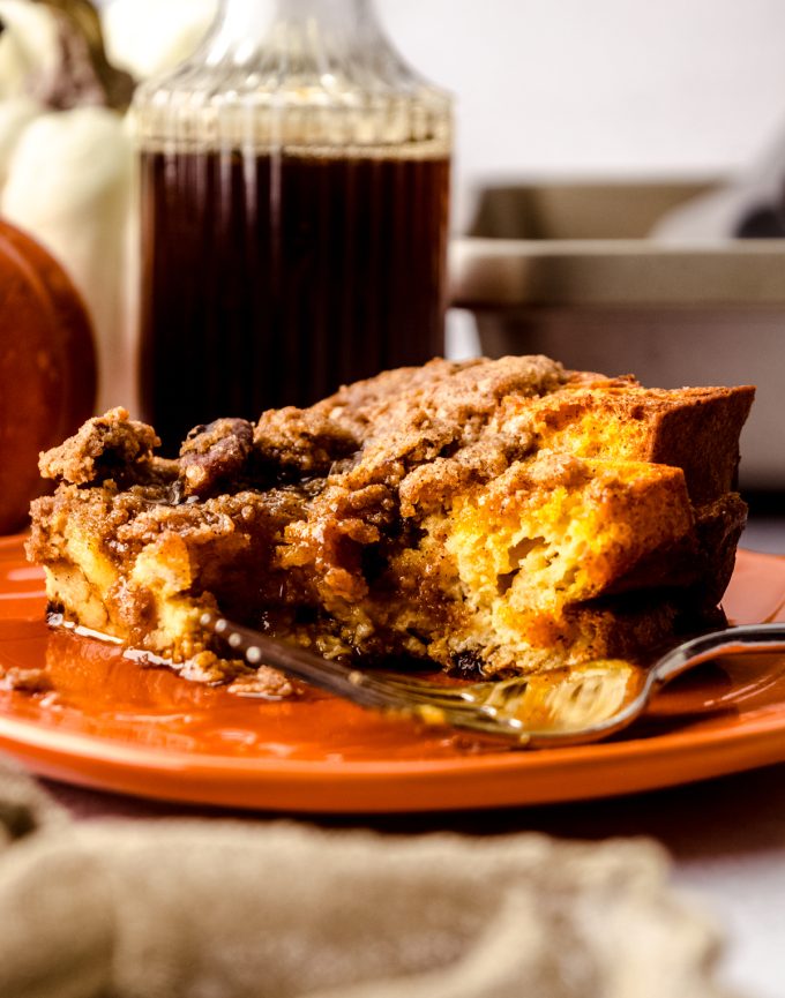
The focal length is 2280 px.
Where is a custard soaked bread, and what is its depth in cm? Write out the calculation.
Pixel: (410, 524)
Edge pixels: (29, 547), (739, 501)
Apparent span = sqrt((739 - 29)**2 + (547 - 501)**2) = 711 px
Real span ~ 10.5 cm
Depth = focal length * real span / apparent span = 2280 * 10.5 / 711 = 33.7 cm
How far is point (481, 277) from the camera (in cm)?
46.2
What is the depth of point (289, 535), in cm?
33.4
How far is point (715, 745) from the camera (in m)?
0.289
